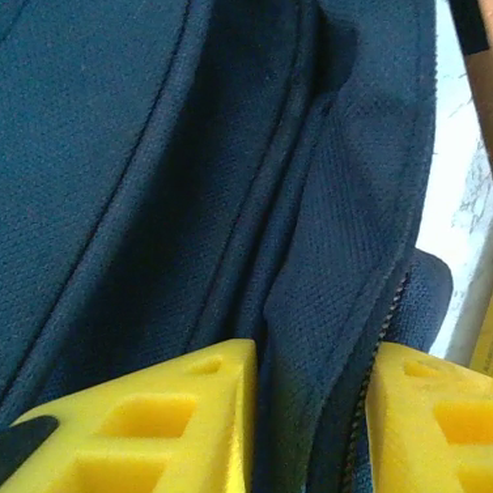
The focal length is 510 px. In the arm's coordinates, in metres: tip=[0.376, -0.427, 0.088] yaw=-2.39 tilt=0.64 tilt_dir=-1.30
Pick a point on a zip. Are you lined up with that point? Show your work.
Zip: at (345, 485)
Spot straight below the gripper: (313, 369)
Error right in the image ≈ 0.003 m
Error up in the image ≈ -0.018 m
Image right, in the arm's axes = (cos(yaw), sin(yaw)) = (cos(-2.39), sin(-2.39)) = (-0.731, -0.683)
Image up, in the arm's axes = (-sin(yaw), cos(yaw)) = (0.683, -0.731)
Move = error right × image right + error up × image up = 0.003 × (-0.731, -0.683) + (-0.018) × (0.683, -0.731) = (-0.014, 0.011) m
Target = tip + move = (0.376, -0.427) + (-0.014, 0.011) = (0.362, -0.416) m
Length of the move = √((-0.014)² + 0.011²) = 0.018 m
Lined up (within 0.02 m)? 0.018 < 0.02, so yes
